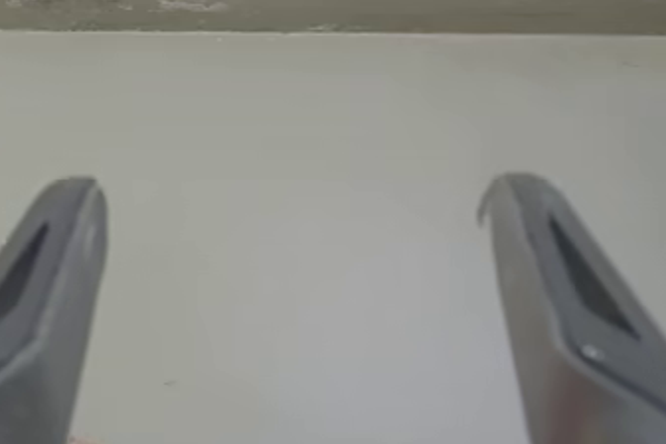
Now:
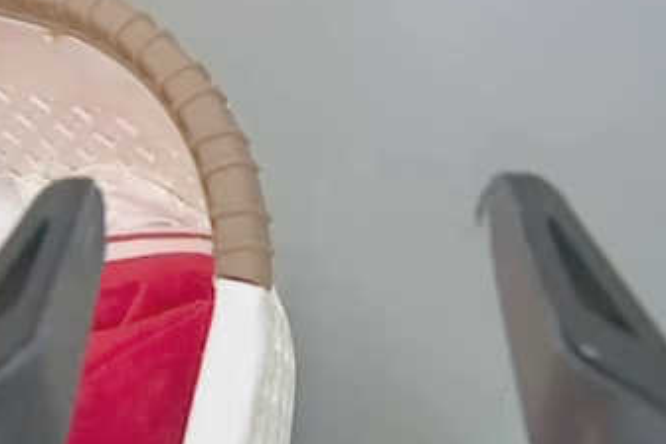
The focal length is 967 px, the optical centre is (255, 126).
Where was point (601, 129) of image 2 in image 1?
out of view
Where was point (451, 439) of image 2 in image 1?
out of view
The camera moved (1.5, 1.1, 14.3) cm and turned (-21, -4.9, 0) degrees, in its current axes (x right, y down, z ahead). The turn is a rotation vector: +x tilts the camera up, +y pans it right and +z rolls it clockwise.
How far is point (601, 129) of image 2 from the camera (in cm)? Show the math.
Match in image 1: out of view, so can't triangulate
Depth: about 29.6 cm
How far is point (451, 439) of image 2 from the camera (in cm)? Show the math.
Match in image 1: out of view, so can't triangulate
Depth: about 27.1 cm
